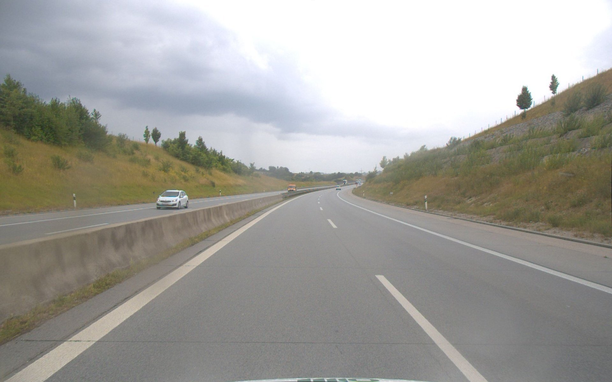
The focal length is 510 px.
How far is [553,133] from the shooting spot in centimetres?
4567

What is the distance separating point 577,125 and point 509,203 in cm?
2276

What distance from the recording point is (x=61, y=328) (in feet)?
18.4

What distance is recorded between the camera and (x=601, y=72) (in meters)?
77.5

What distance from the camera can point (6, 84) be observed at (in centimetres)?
5868

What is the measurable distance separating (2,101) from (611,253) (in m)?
62.9

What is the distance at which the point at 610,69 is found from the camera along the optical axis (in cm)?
7535

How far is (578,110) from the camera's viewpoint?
54.6 meters

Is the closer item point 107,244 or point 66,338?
point 66,338

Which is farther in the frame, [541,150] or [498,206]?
[541,150]

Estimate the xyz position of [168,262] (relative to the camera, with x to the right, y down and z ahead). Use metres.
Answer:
(-2.97, 1.47, 10.71)

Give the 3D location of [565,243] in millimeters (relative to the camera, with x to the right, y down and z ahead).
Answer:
(7875, 1645, 15905)

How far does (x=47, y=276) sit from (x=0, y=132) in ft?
187

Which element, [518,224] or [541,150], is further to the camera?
[541,150]

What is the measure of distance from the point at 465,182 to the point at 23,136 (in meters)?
48.4

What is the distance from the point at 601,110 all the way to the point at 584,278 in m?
43.9

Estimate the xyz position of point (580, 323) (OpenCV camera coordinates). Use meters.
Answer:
(3.18, 1.53, 6.07)

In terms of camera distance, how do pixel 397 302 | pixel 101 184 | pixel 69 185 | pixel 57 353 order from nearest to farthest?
pixel 57 353 < pixel 397 302 < pixel 69 185 < pixel 101 184

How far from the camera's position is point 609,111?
4097cm

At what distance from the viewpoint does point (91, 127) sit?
76172mm

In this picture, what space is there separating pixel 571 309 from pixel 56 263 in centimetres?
697

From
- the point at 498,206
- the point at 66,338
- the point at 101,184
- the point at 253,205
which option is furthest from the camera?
the point at 101,184

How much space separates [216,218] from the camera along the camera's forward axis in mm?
20336
